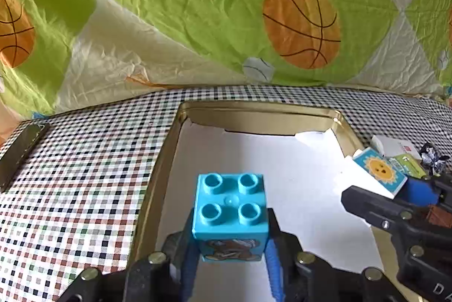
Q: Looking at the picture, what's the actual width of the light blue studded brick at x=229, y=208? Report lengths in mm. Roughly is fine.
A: 31 millimetres
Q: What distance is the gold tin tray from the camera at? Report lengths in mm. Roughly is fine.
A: 204 millimetres
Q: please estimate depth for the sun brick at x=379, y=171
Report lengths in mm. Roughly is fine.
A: 122 millimetres
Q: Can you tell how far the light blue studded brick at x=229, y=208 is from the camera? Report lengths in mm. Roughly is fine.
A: 94 millimetres
